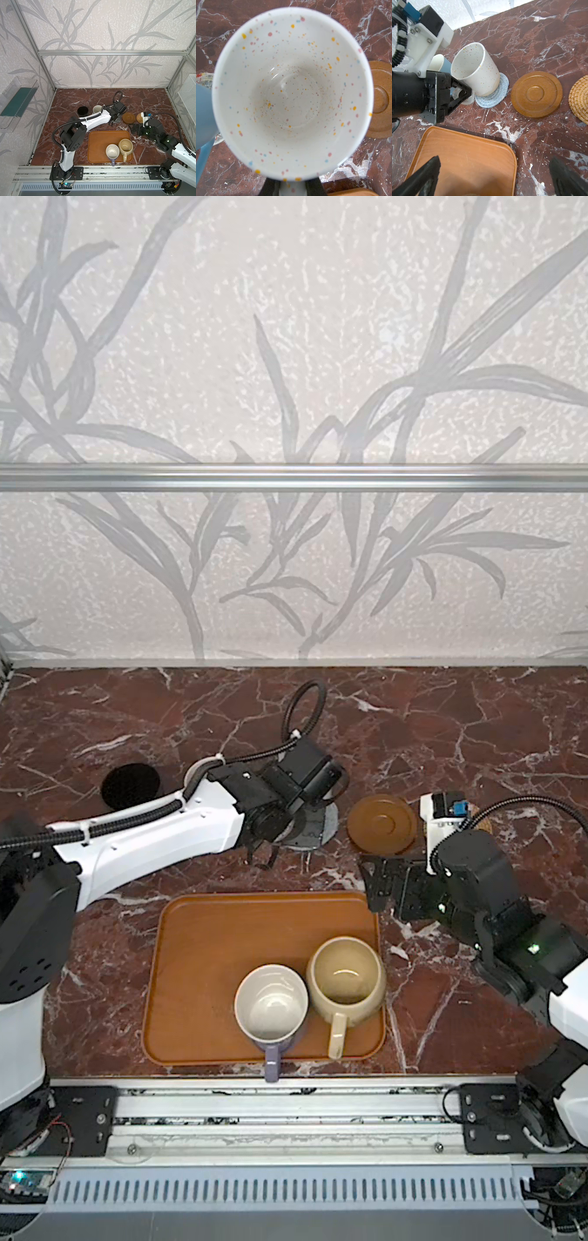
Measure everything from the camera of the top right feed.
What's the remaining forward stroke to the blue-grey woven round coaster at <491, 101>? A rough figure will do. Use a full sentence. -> In the pointing direction, the distance still to close between the jaws and the blue-grey woven round coaster at <491, 101> is 0.20 m.
